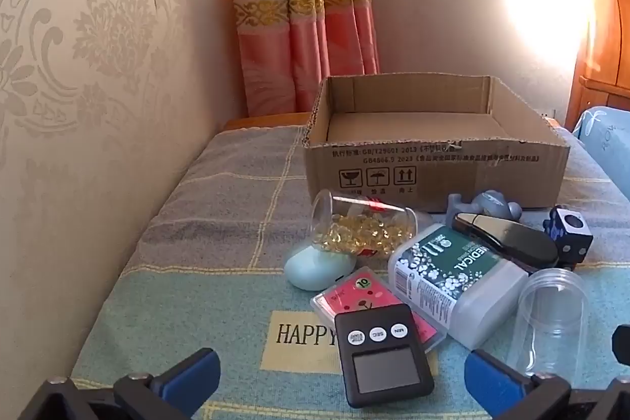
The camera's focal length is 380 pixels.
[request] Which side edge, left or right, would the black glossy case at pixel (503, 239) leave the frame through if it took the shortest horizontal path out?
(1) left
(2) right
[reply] 2
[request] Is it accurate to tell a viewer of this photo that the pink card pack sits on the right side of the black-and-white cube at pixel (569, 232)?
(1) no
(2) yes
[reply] 1
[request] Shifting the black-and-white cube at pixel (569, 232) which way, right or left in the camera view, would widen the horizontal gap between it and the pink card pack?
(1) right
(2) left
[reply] 1
